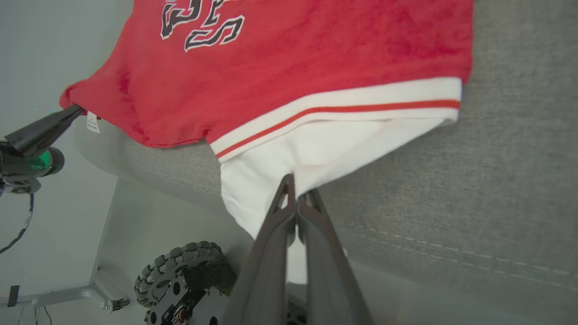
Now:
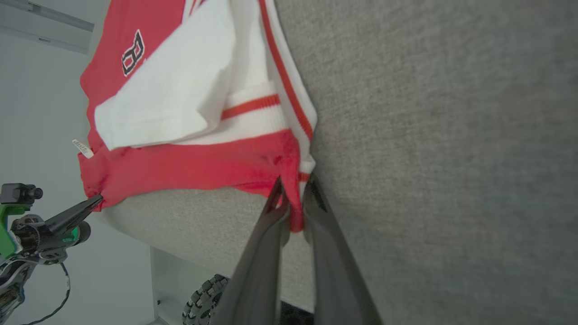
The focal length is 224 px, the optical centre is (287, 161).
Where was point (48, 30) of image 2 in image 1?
out of view
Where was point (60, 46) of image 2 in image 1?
out of view
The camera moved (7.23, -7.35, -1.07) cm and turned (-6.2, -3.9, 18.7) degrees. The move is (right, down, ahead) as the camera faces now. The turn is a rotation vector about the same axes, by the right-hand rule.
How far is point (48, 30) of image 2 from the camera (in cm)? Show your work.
In image 1: out of view, so can't triangulate
Depth by eye ≈ 79.2 cm
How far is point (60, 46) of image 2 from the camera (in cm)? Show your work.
In image 1: out of view, so can't triangulate
Depth by eye ≈ 82.0 cm
